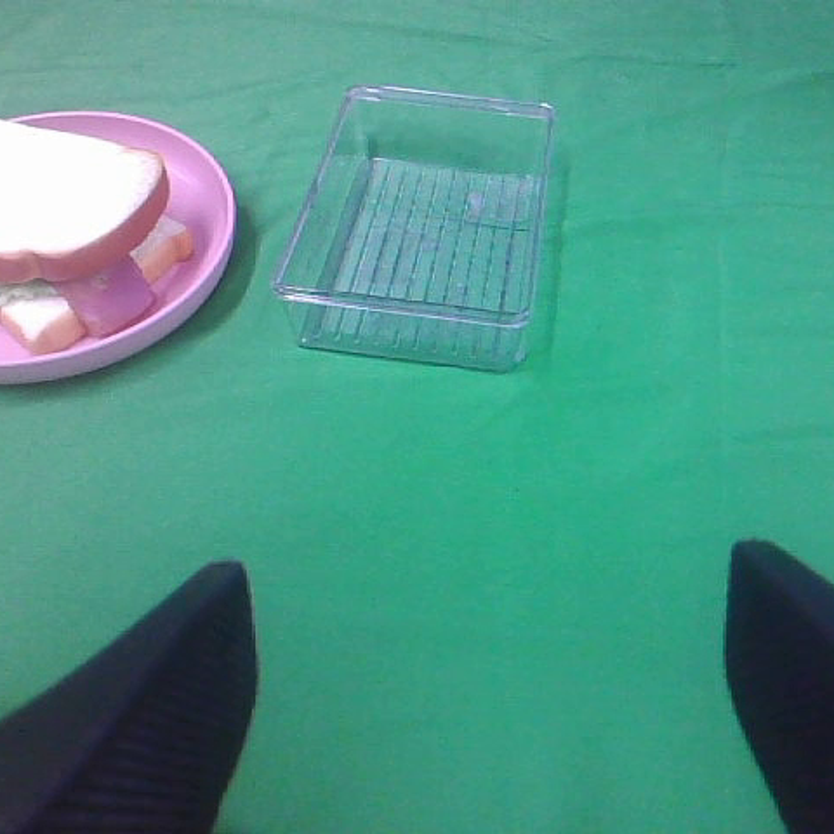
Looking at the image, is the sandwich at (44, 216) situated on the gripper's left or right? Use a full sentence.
From the hand's current position, the sandwich at (44, 216) is to the left.

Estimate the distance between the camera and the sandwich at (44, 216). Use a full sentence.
The sandwich at (44, 216) sits 17.5 inches from the camera.

